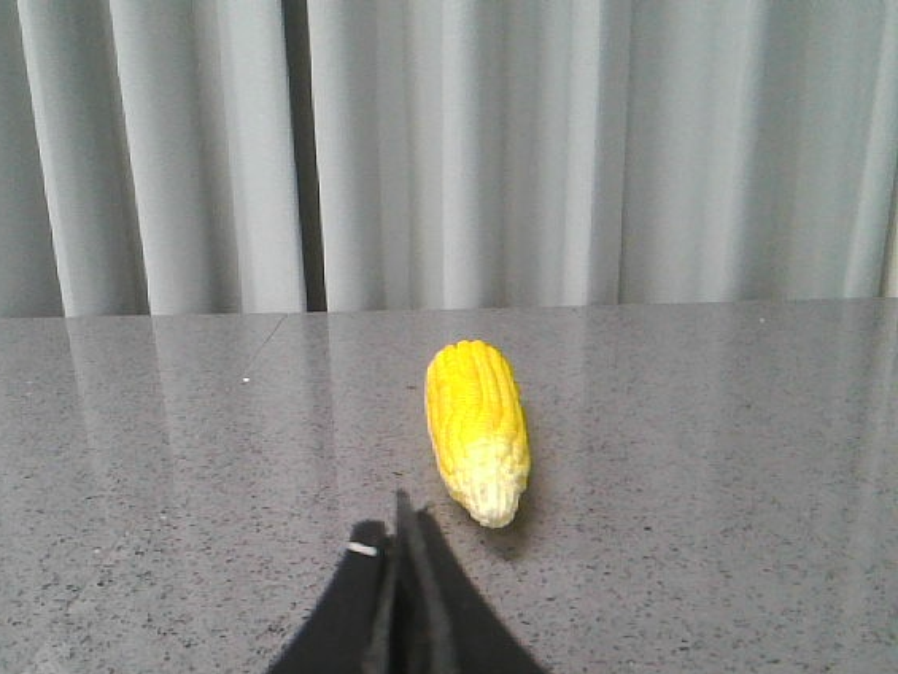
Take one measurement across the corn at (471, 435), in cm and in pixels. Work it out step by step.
Physical span ≈ 4.6 cm
Edges: (431, 441), (527, 428)
Span in the image = √((527 − 431)² + (441 − 428)²) = 97 px
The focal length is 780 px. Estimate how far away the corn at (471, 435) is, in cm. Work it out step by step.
Depth = focal length × physical span ÷ span in the image = 780 × 4.6 ÷ 97 = 37.0 cm
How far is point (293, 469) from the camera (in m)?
0.420
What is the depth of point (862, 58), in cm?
66.6
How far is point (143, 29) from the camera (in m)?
0.695
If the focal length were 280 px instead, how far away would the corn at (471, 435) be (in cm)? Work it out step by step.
Depth = focal length × physical span ÷ span in the image = 280 × 4.6 ÷ 97 = 13.3 cm
